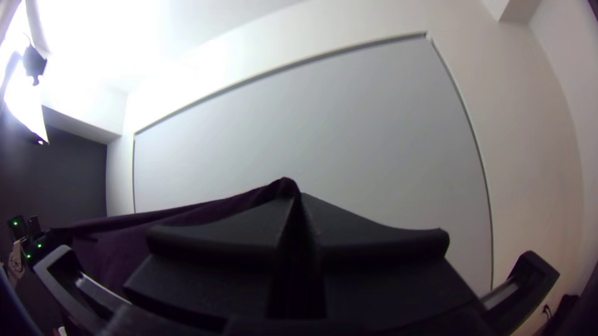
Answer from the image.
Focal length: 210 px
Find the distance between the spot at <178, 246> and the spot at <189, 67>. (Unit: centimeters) Best guess: 135.4 centimeters.
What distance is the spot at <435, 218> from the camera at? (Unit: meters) 0.634 meters.
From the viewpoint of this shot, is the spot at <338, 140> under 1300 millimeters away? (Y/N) Y
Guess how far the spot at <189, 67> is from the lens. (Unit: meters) Looks like 1.124 meters.
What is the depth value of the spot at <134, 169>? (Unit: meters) Roughly 1.084 meters.
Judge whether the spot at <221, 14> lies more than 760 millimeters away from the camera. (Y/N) Y
